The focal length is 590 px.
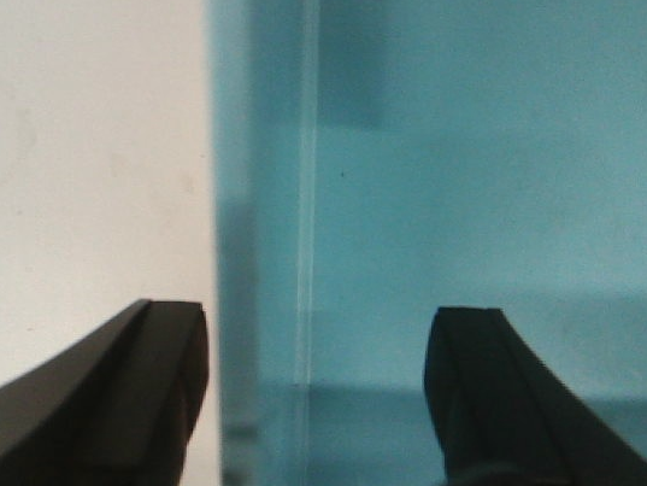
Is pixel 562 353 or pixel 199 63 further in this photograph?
pixel 562 353

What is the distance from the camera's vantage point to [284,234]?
0.589 feet

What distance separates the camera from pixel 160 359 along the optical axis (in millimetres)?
94

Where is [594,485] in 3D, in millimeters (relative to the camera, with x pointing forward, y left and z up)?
(70, -31, -27)

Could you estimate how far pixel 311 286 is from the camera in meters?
0.190

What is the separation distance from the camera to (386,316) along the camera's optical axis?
192 mm

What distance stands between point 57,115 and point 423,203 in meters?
0.113

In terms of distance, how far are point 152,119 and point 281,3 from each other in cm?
5.2

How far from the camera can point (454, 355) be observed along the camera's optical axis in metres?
0.101

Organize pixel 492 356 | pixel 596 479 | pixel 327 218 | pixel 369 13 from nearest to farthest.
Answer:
pixel 596 479, pixel 492 356, pixel 369 13, pixel 327 218

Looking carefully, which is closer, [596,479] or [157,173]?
[596,479]

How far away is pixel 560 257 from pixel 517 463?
12.2cm

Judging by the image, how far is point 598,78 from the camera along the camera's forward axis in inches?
6.53

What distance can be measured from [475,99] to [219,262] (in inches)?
3.61

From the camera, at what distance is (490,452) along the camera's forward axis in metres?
0.080

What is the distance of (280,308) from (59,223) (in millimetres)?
75

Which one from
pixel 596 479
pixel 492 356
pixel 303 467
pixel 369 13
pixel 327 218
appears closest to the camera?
pixel 596 479

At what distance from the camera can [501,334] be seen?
10.6cm

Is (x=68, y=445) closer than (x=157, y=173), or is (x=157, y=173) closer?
(x=68, y=445)

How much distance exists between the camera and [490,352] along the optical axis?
0.101m

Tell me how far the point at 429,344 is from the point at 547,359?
3.81 inches

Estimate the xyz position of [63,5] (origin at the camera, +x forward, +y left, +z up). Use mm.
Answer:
(165, 74, 67)

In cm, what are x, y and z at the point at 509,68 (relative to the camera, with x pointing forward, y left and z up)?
(16.3, -5.1, 4.8)
